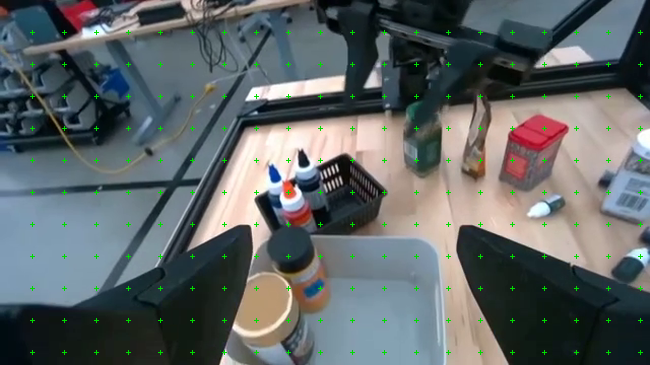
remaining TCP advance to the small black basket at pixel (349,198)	37.2 centimetres.
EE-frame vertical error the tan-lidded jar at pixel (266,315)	Down 14.2 centimetres.
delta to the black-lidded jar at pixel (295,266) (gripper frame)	Left 4.1 centimetres / down 12.7 centimetres / forward 17.6 centimetres.
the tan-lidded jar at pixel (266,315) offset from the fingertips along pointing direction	12.6 centimetres.
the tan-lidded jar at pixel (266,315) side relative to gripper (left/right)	Left.
